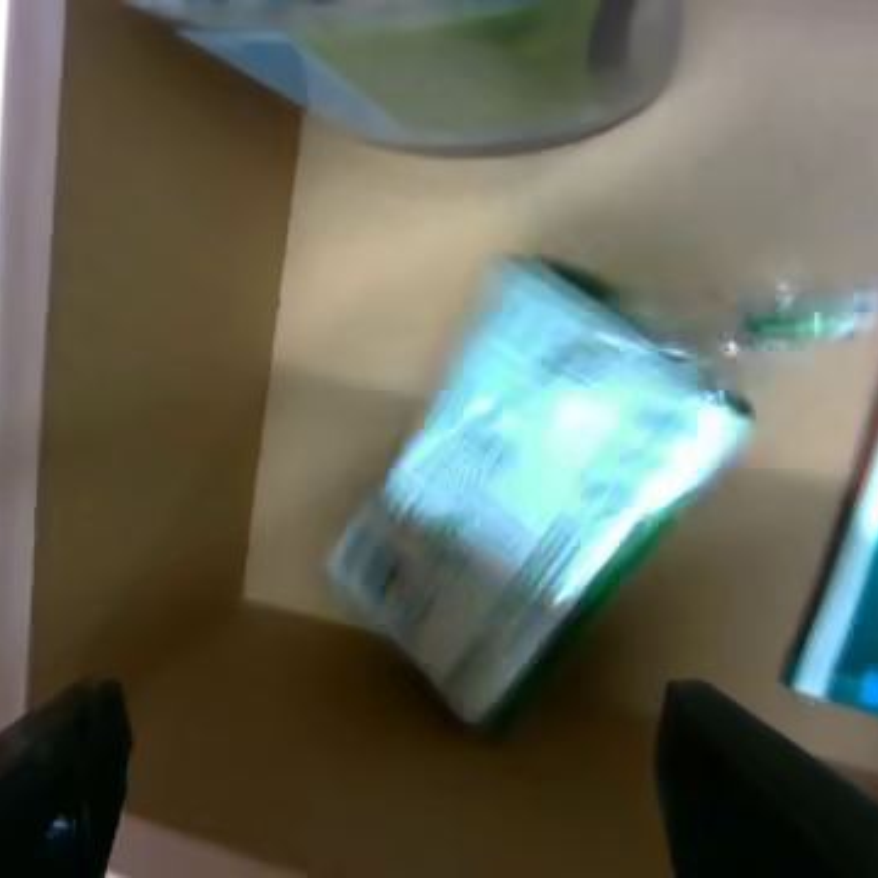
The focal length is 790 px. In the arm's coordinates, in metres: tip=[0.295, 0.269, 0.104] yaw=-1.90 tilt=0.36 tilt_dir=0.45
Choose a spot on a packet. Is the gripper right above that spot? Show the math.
Packet: at (545, 498)
Spot straight below the gripper: (475, 533)
Error right in the image: about 0.015 m
Error up in the image: about 0.009 m
Image right, in the arm's axes = (cos(yaw), sin(yaw)) = (cos(-1.90), sin(-1.90)) = (-0.323, -0.946)
Image up, in the arm's axes = (-sin(yaw), cos(yaw)) = (0.946, -0.323)
Move = error right * image right + error up * image up = 0.015 * (-0.323, -0.946) + 0.009 * (0.946, -0.323) = (0.004, -0.017) m
Target = tip + move = (0.295, 0.269) + (0.004, -0.017) = (0.299, 0.252) m
Distance to move = sqrt(0.004^2 + (-0.017)^2) = 0.017 m
Lined up (within 0.02 m)? 0.017 < 0.02, so yes
